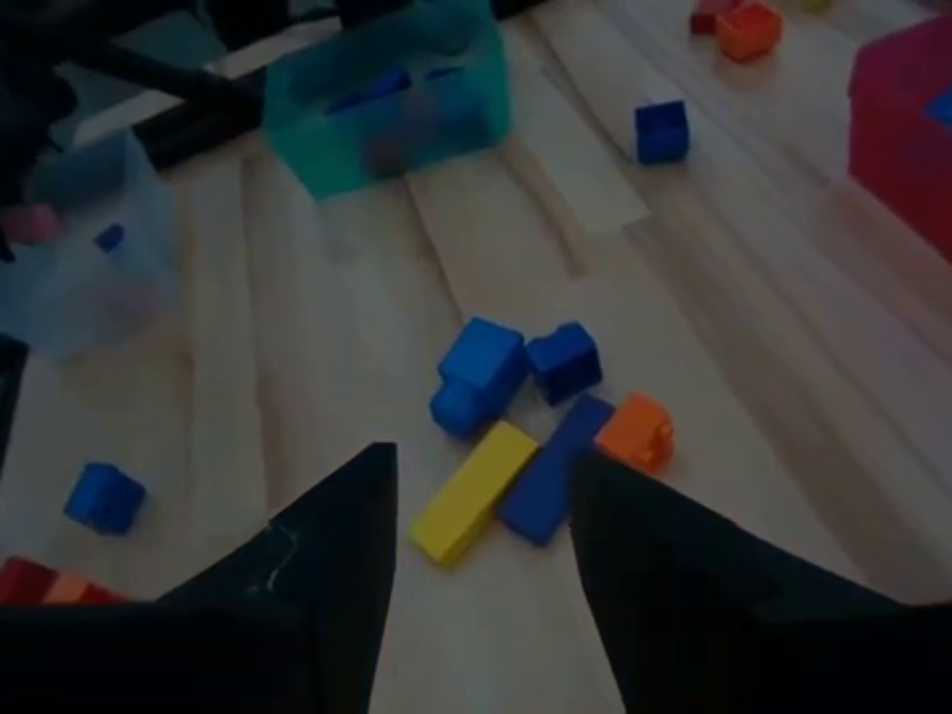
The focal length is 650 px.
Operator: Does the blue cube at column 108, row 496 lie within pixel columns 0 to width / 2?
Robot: yes
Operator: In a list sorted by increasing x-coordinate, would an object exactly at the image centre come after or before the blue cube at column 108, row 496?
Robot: after
